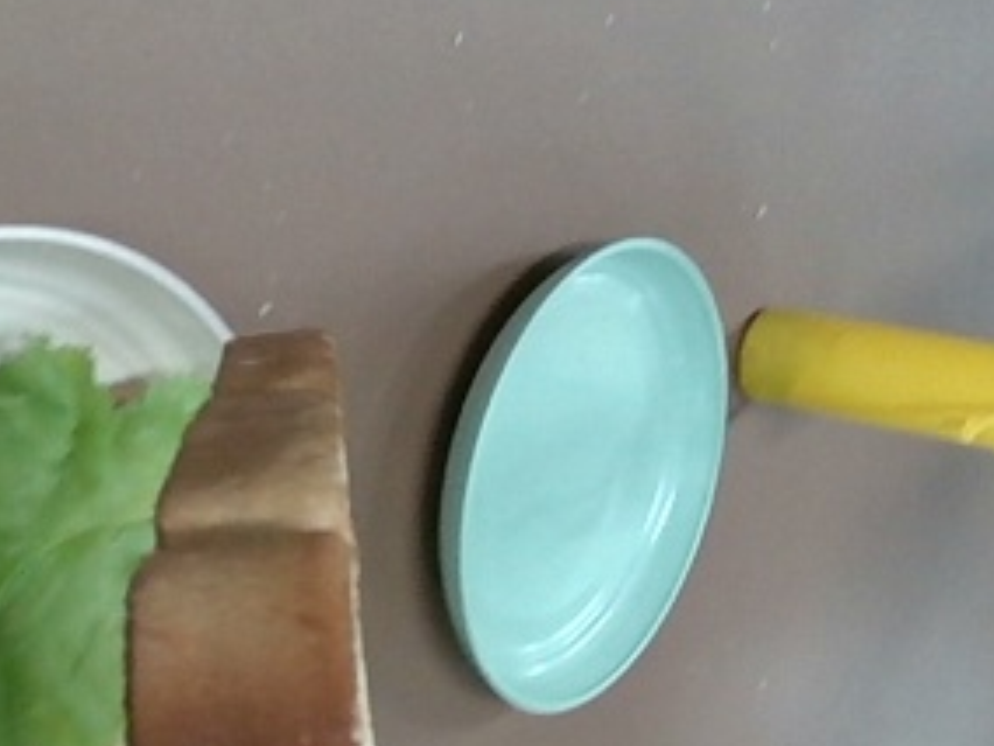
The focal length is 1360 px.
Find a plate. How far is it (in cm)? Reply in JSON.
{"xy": [582, 457], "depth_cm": 59.5}
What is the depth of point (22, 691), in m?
0.348
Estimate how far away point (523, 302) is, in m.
0.538
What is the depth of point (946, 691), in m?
1.202
